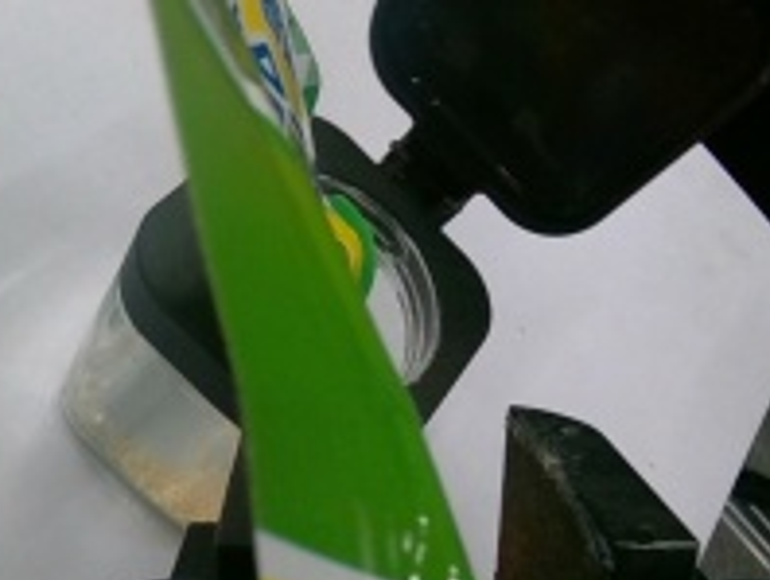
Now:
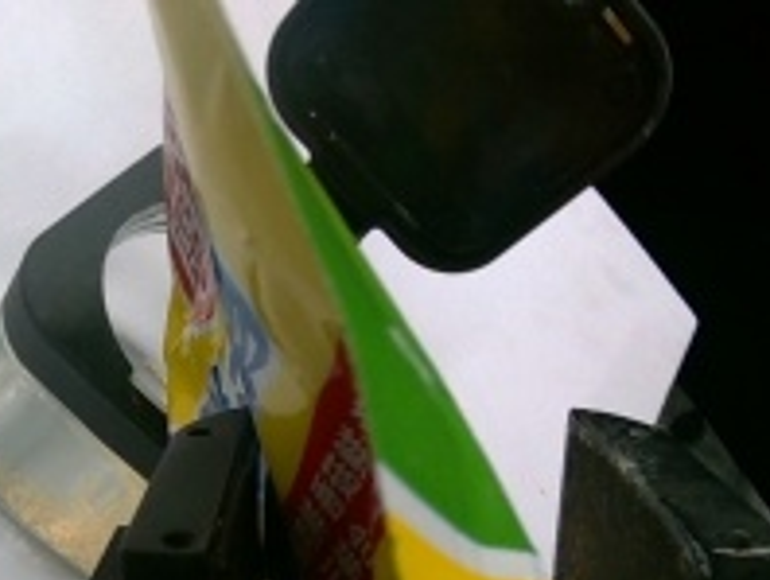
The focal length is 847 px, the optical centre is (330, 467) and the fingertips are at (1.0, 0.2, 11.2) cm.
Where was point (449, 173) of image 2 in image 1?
[551, 132]
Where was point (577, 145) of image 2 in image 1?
[687, 98]
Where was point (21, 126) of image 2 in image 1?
[131, 111]
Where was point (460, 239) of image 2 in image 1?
[565, 201]
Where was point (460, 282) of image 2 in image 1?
[565, 246]
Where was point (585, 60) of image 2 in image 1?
[695, 9]
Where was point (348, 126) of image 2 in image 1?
[448, 91]
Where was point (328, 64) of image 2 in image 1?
[431, 28]
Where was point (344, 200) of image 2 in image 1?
[445, 166]
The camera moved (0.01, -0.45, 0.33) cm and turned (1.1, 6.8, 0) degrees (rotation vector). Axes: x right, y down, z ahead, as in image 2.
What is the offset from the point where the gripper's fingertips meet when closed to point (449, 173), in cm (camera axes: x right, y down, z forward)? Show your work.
Match in image 1: (551, 132)
Lens distortion: small
Corrected for the turn = (551, 132) rotated by (-1.1, -6.8, 0) degrees = (445, 158)
Disparity in y = 158 − 173 = -15 px
Pixels from centre = 158 − 467 = -309 px
Depth = (focal length × move down − pixels from centre × move ahead) ÷ disparity = (847 × (-0.45) − (-309) × 0.33) ÷ (-15) = (-381.15 − (-101.97)) ÷ (-15) = -279.18 ÷ (-15) = 18.6 cm
Right of the camera = (x − centre x) × depth ÷ focal length = (449 − 330) × 18.6 ÷ 847 = 2.6 cm
Down from the camera = (y − centre y) × depth ÷ focal length = (173 − 467) × 18.6 ÷ 847 = -6.5 cm
Offset = (right, down, depth) − fingertips = (2.6, -6.5, 18.6) − (1.0, 0.2, 11.2) = (1.6, -6.7, 7.4) cm
Between the fingers? no
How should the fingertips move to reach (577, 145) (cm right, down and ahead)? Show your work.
Match in image 1: (687, 98)
Lens distortion: small, but there's too little parallax to triangulate reliably
Depth by eye ≈ 18.1 cm
Right of the camera = (x − centre x) × depth ÷ focal length = (577 − 330) × 18.1 ÷ 847 = 5.3 cm
Down from the camera = (y − centre y) × depth ÷ focal length = (145 − 467) × 18.1 ÷ 847 = -6.9 cm
Offset = (right, down, depth) − fingertips = (5.3, -6.9, 18.1) − (1.0, 0.2, 11.2) = (4.3, -7.1, 6.9) cm
Between the fingers? no
